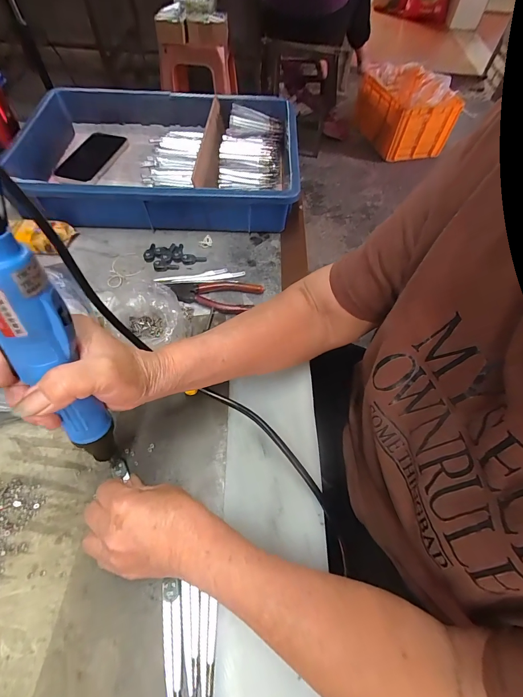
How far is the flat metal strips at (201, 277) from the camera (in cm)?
46.6
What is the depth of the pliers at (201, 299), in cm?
45.2
